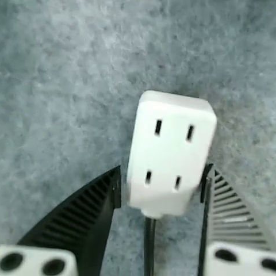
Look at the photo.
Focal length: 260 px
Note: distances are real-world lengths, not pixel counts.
Query: I want to know how far point x=185, y=105 is from point x=165, y=28. Tell me briefly.
Result: About 34 millimeters.
Query: Is point x=195, y=41 more remote from the camera than point x=189, y=256?
Result: no
Query: What is the distance between the camera and the white four-slot block at pixel x=170, y=152? Tell me briefly.
Result: 107 millimeters from the camera.
Query: Which of point x=115, y=259 and point x=221, y=267 is the camera farther from? Tell me briefly.
Result: The farther one is point x=115, y=259.
Query: Which is farther out, point x=165, y=28 or point x=68, y=152? Tell me briefly.
Result: Point x=68, y=152 is farther.
